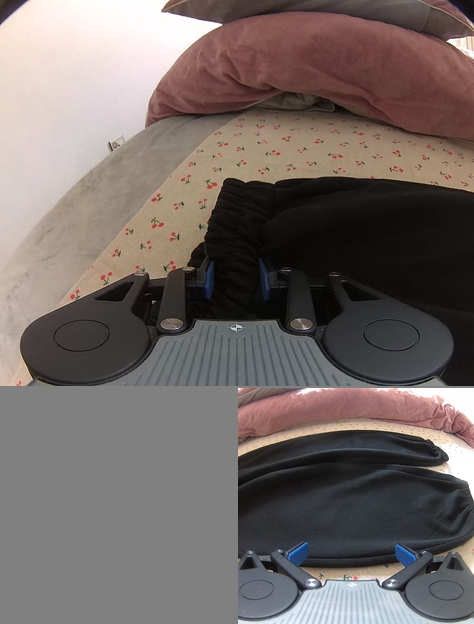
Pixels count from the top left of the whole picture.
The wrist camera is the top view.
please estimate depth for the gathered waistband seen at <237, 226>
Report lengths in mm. Around 146 millimetres.
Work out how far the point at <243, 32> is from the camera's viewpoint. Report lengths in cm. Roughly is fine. Around 30 centimetres.
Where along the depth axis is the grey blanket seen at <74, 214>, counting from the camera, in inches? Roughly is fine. Around 10 inches.
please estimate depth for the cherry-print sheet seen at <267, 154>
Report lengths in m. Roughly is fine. Around 0.27 metres.
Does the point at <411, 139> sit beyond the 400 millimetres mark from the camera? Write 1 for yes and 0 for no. 0
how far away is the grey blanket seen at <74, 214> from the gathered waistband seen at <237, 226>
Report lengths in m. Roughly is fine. Around 0.27 metres.
